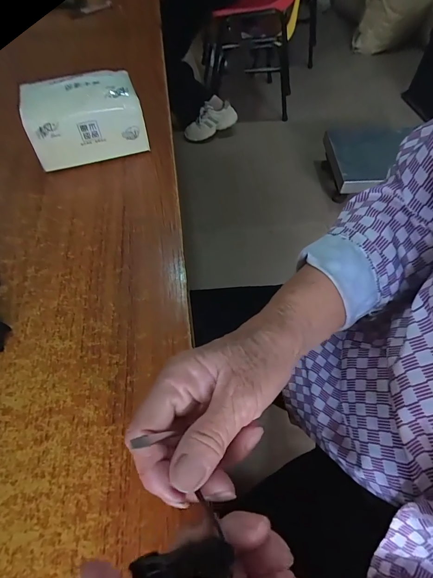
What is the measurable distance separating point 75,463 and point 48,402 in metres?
0.05

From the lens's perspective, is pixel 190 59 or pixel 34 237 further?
pixel 190 59

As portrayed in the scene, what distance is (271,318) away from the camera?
221 millimetres

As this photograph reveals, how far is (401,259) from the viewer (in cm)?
28.5

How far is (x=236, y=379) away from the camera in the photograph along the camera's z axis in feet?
0.61

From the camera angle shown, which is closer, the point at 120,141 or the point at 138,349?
the point at 138,349

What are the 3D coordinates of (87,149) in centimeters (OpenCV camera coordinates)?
(-15.8, -17.2, 40.9)

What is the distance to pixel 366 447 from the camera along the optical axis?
28.2 centimetres

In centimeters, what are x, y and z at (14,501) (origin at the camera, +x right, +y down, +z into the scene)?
(-13.8, 14.5, 22.7)

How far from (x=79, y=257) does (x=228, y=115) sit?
1280 mm

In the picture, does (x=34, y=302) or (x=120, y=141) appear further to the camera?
(x=120, y=141)

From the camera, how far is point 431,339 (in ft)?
0.80

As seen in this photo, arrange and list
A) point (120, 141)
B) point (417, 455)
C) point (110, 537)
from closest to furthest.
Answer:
point (110, 537), point (417, 455), point (120, 141)

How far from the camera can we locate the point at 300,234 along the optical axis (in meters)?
1.13

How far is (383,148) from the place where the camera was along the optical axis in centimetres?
110.7

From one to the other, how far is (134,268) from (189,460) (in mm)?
214

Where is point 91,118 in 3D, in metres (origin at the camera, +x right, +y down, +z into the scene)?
(-0.145, -0.197, 0.385)

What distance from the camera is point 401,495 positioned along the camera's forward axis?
0.26 metres

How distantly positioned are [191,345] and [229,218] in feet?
2.90

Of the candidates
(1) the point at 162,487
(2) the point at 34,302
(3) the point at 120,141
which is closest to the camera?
(1) the point at 162,487

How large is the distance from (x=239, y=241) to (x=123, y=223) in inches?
30.45

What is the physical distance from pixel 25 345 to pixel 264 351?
0.708ft

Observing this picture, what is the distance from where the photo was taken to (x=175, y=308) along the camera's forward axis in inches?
12.26
